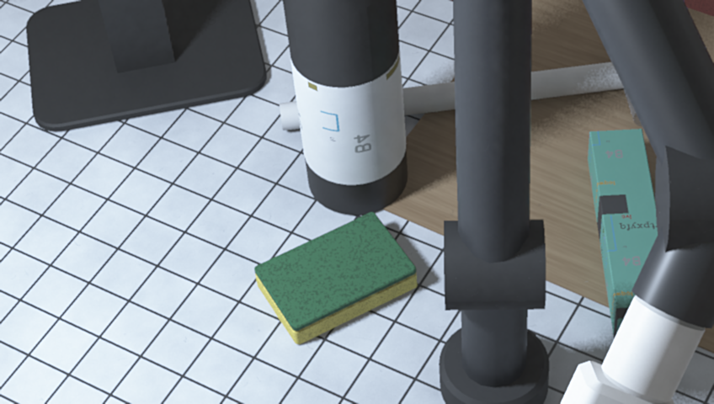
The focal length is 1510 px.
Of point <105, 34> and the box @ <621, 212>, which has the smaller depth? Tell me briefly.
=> The box @ <621, 212>, it seems.
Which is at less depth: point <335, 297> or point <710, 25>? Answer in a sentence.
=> Point <335, 297> sits closer.
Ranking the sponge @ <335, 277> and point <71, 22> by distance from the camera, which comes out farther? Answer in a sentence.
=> Point <71, 22> is the more distant one.
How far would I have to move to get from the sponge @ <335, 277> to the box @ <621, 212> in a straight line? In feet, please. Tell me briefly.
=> Best guess: 0.8 feet.
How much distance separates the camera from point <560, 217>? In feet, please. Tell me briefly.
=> Around 4.2 feet.
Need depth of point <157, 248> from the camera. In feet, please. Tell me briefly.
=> 4.2 feet.
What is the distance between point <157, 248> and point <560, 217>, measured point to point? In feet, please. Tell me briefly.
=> Around 1.1 feet, point to point.
